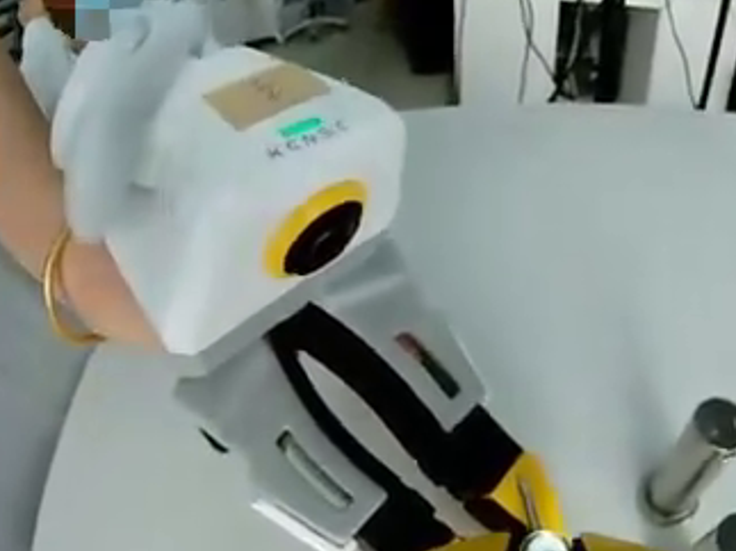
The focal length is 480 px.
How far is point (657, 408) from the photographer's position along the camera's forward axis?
182 millimetres

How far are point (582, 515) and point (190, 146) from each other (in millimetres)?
178

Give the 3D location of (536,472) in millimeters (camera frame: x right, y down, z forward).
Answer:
(52, 63, 139)

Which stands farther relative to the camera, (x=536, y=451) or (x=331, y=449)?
(x=536, y=451)

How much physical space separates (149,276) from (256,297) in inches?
0.98

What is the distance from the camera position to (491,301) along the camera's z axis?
0.25 metres

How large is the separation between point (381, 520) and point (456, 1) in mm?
1888

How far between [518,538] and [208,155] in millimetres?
111

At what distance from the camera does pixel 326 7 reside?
390.4cm

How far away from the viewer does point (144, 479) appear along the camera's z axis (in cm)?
21.3

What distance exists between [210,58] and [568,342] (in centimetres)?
19.9

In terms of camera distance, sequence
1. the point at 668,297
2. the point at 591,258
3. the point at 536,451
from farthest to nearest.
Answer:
the point at 591,258 > the point at 668,297 > the point at 536,451

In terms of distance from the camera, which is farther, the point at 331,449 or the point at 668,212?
the point at 668,212

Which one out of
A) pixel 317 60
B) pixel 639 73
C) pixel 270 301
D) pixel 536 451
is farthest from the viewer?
pixel 317 60

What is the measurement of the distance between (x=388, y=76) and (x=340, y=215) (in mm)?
2921

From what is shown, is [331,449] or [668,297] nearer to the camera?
[331,449]

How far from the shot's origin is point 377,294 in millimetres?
154

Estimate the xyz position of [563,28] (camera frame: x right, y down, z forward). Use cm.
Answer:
(71.7, -103.8, 168.6)

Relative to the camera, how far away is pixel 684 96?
1610 millimetres

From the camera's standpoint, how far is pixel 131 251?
0.327ft

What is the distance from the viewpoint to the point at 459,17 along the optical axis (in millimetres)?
1663

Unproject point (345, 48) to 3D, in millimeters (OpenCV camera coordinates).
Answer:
(-270, -1688, 3390)

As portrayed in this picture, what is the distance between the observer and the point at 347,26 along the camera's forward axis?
3802 mm
